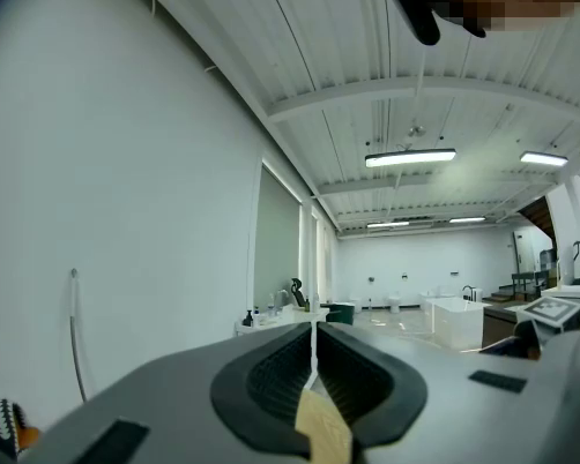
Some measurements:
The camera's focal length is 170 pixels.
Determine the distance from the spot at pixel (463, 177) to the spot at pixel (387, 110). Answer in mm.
Around 2459 mm
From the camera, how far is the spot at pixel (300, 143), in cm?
Around 223.0 cm
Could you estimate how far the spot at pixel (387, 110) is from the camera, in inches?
Around 60.0 in
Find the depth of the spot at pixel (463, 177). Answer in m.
Around 2.343 m
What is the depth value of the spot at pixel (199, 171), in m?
Around 1.094 m
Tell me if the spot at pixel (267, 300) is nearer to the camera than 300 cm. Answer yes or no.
Yes
